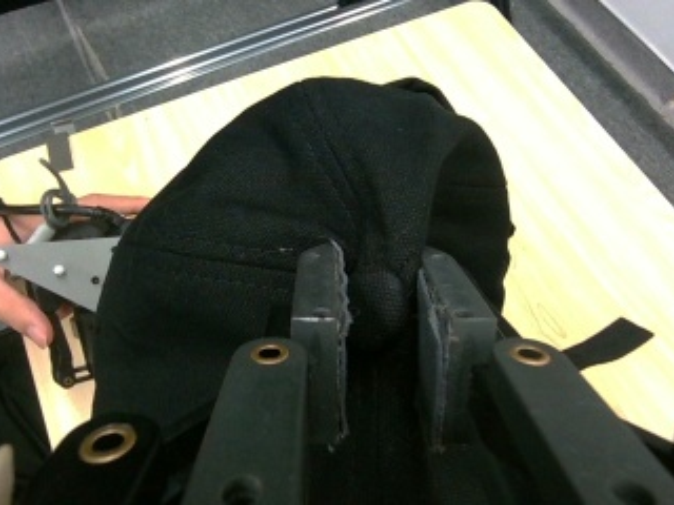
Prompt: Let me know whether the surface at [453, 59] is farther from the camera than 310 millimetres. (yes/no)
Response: Yes.

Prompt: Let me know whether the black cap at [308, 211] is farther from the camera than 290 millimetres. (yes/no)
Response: No.

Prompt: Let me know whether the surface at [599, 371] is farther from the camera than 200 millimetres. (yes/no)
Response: Yes.

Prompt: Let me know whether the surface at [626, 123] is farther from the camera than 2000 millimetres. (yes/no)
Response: No.

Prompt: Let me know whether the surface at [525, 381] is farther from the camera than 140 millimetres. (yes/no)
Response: No.

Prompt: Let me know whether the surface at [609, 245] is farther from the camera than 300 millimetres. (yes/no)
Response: Yes.

